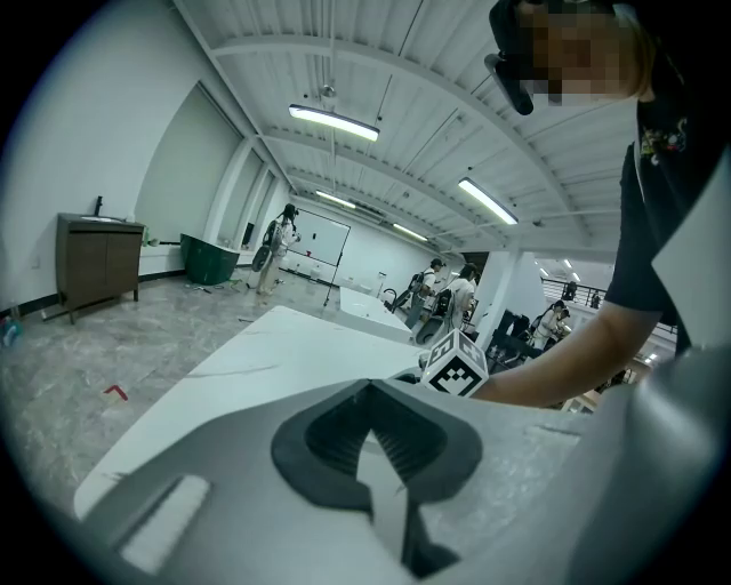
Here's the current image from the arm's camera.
| how much farther point (x=348, y=247) is than point (x=416, y=190) | 1.66 meters. |
| point (x=411, y=217) camera distance | 4.39 meters. |
| point (x=321, y=187) to point (x=278, y=238) depth separation | 1.67 meters. |
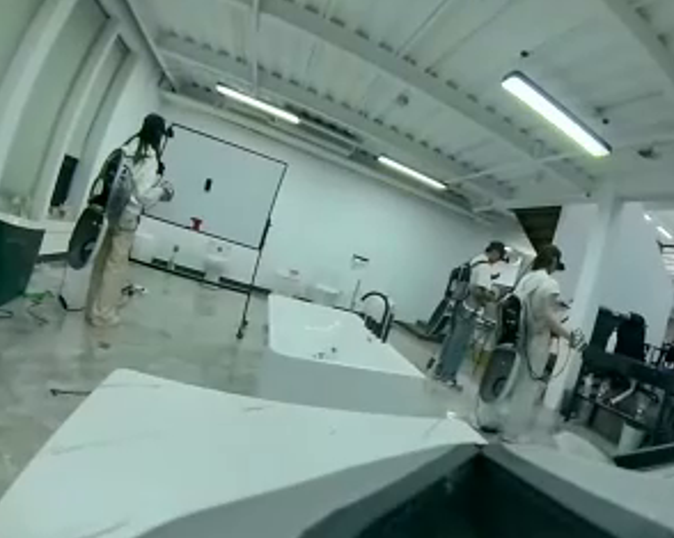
| point (x=409, y=282) camera distance | 4.82 meters. |
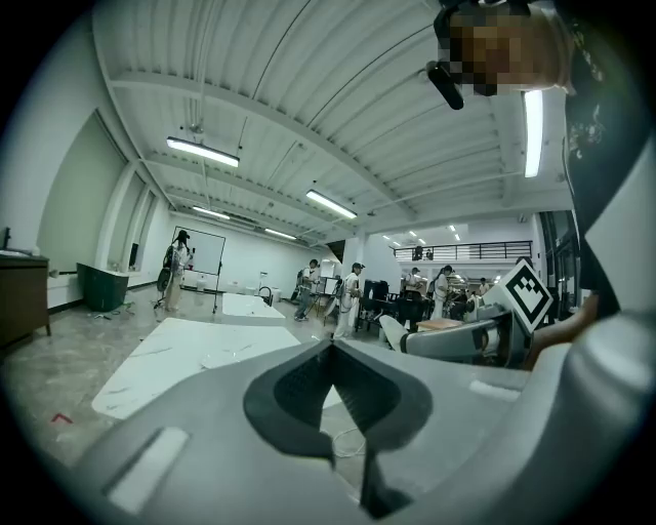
| point (x=280, y=200) camera distance | 3.34 meters. |
